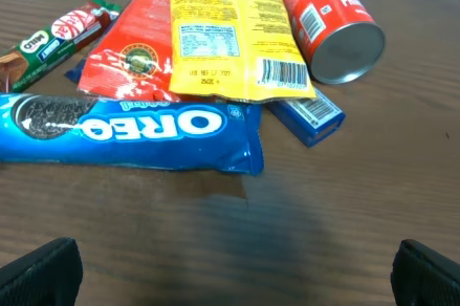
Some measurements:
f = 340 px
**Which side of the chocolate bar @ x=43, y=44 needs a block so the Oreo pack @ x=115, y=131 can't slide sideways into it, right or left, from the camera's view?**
right

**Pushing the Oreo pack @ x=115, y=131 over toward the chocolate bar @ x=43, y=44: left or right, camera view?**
left

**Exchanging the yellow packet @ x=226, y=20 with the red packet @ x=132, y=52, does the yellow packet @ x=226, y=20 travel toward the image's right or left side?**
left

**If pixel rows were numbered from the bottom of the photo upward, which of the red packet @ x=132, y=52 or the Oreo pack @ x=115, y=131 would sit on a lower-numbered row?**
the Oreo pack

